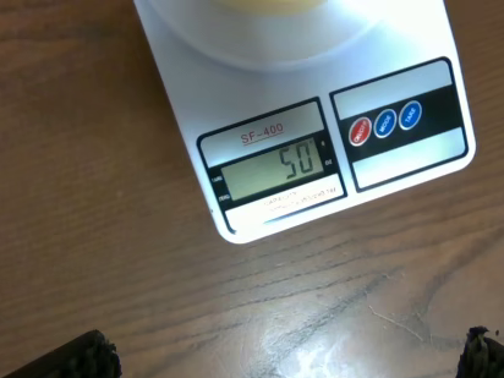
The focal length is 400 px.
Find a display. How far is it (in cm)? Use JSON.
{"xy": [290, 163], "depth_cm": 21.1}
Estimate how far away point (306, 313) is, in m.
0.238
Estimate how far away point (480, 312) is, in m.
0.247
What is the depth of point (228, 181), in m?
0.209
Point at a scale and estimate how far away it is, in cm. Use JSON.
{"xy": [317, 92], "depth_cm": 20.5}
